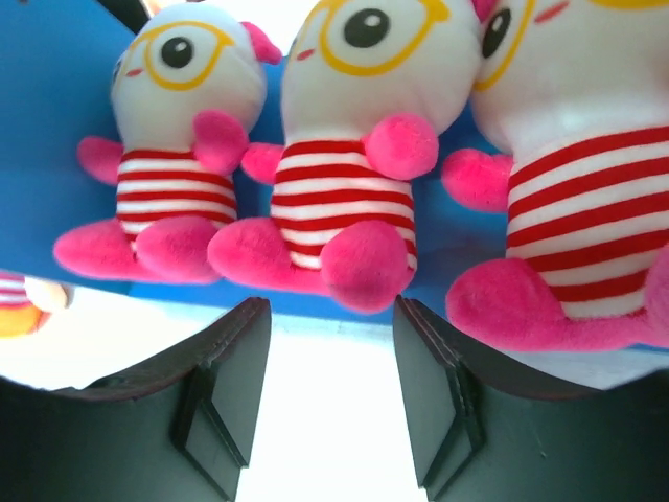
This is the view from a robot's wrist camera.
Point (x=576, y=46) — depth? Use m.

0.149 meters.

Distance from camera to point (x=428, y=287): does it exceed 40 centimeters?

Nope.

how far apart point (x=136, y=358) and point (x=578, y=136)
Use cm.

32.0 centimeters.

